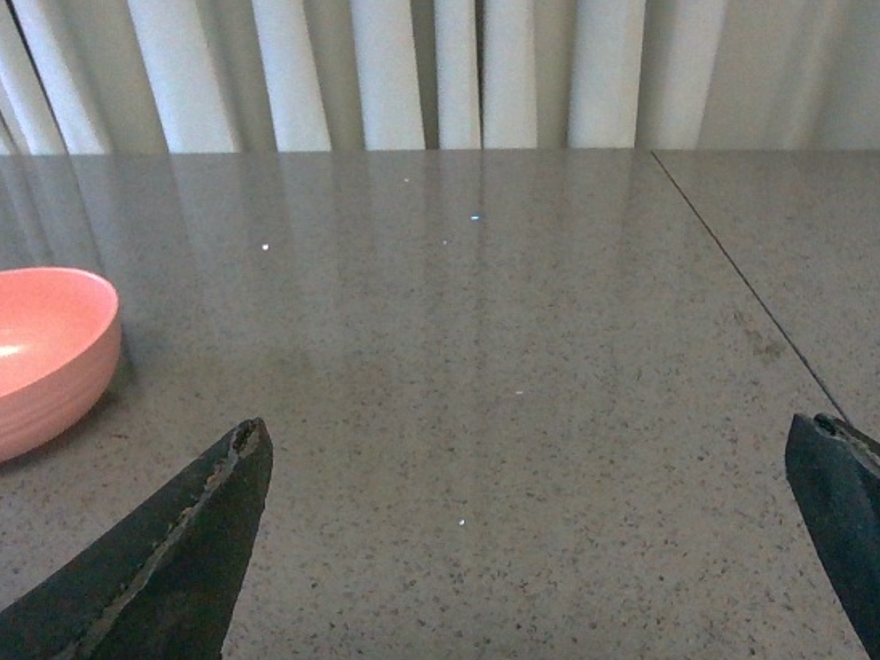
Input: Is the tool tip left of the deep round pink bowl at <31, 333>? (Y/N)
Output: N
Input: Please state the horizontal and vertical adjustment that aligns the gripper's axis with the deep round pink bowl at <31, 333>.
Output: left 10.2 inches, down 5.5 inches
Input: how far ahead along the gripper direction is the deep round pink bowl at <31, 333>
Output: approx. 9.1 inches
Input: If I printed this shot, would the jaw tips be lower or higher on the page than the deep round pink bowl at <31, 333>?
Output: lower
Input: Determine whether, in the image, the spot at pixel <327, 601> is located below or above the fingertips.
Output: below
